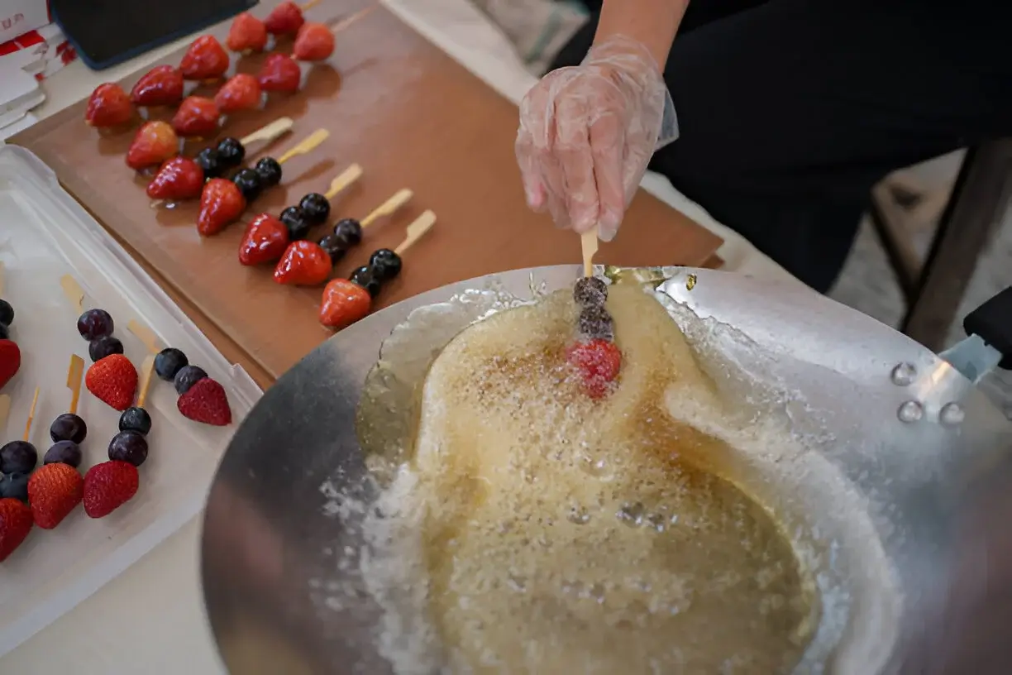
Tell me how long the fruit skewer near (330, 247) is, end to end. Give it in centimeters. Just the number.
12.1
Is the fruit skewer near (330, 247) or is the red strawberry near (54, 493) the farther one from the camera?
fruit skewer
Estimate how far from the lens the clear plastic glove near (593, 135) is. Give it in centimeters. Just the number.
76.7
How wide is the wooden skewer near (75, 380) where the fingers would close on it? Give it in centimeters. Just the number.
0.9
What's the camera's distance to the wooden skewer near (75, 380)? Give it in centimeters. Just the number.
83.6
Tell me the width of the red strawberry near (54, 493) in the real world. Give it in centimeters. Just the number.
3.5
